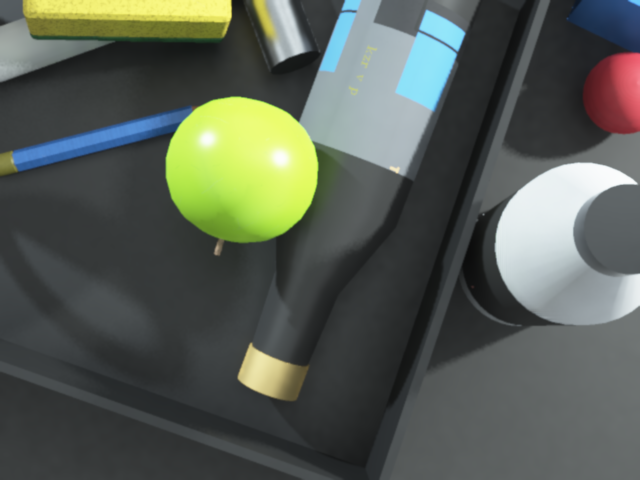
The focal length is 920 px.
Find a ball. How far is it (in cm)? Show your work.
Position in the image: (614, 93)
Edge pixels: (611, 55), (611, 132)
Size in the image = 132 - 55 = 77 px
Real size ≈ 3.7 cm
Depth = focal length * real size / size in the image = 920 * 3.7 / 77 = 44.2 cm
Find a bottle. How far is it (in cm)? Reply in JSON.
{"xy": [558, 250], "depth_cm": 32.5}
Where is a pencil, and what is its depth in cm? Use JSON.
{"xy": [93, 141], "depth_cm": 45.6}
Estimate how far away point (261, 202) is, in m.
0.36
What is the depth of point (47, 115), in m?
0.47
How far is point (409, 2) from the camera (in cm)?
40.0
